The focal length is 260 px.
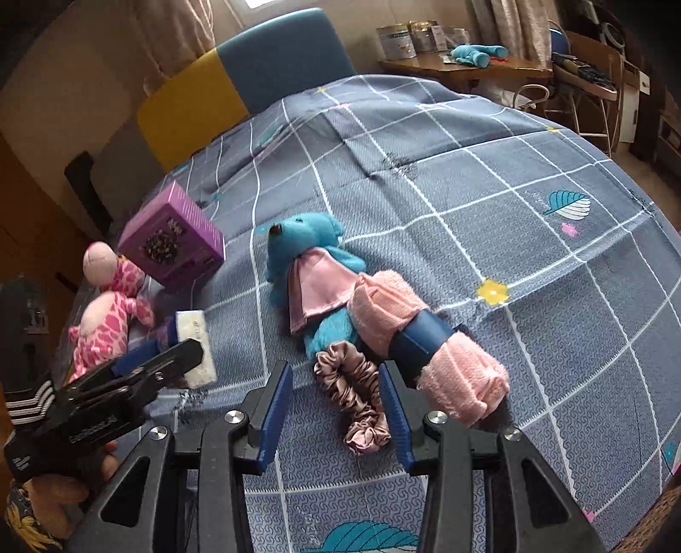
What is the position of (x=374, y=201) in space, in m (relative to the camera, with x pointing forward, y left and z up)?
(0.279, -0.045, 0.108)

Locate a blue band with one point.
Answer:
(425, 335)

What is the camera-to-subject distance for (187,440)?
0.07 m

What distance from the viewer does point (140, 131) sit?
60.1cm

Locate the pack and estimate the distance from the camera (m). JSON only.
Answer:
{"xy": [204, 366], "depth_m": 0.156}

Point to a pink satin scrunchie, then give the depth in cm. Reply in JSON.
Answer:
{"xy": [353, 400], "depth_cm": 15.9}

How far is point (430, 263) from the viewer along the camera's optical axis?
8.63 inches

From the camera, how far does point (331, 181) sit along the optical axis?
336 mm

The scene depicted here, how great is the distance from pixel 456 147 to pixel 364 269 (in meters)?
0.24

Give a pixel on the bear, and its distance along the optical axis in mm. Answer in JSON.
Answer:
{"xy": [307, 238], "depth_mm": 214}

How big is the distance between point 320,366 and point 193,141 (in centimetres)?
91.9

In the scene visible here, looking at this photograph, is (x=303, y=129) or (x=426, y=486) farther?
(x=303, y=129)

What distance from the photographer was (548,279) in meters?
0.16

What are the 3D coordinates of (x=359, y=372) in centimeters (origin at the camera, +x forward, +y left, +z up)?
(16.5, -1.6, -4.9)

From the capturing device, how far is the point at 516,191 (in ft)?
0.73

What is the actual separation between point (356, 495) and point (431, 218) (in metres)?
0.25

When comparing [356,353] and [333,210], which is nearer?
[356,353]

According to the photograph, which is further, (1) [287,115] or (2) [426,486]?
(1) [287,115]

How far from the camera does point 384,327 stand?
0.16 m

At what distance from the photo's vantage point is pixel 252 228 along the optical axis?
34.5 cm

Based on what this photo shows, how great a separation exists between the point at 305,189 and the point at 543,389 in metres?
0.36
